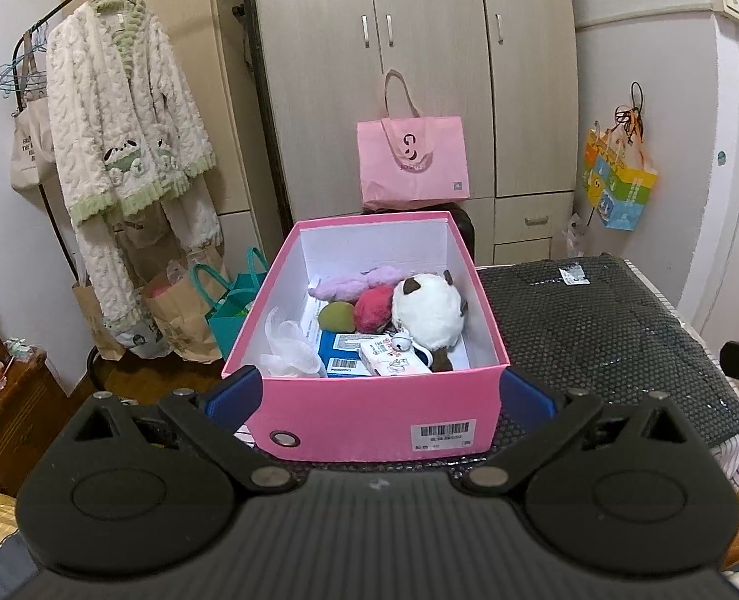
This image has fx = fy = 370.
Query: Looking at this photo, what's the depth of the green ball at (x=335, y=316) (m)? No need to be exact. Return JSON.
Result: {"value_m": 0.43}
Query: What is the depth value of the blue pack at (x=345, y=355) (m)? No need to be exact. Return JSON.
Result: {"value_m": 0.39}
Query: In terms of distance to the camera, which is greater: the purple fluffy toy at (x=357, y=282) or the point at (x=390, y=365)? Return JSON.
Result: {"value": "purple fluffy toy at (x=357, y=282)"}
Query: From the camera, how far is the pink pompom at (x=372, y=310) (m)? No need to be exact. Return JSON.
Result: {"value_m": 0.41}
Query: Tell me the distance between the camera and the pink box at (x=372, y=408). I need it in m. No need to be exact. Return JSON.
Result: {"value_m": 0.25}
